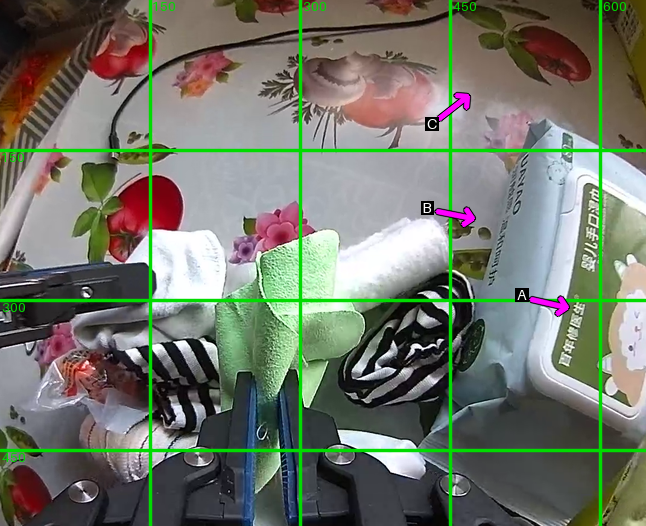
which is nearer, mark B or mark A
mark A

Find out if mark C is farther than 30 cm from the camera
no

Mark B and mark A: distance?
roughly 9.3 cm

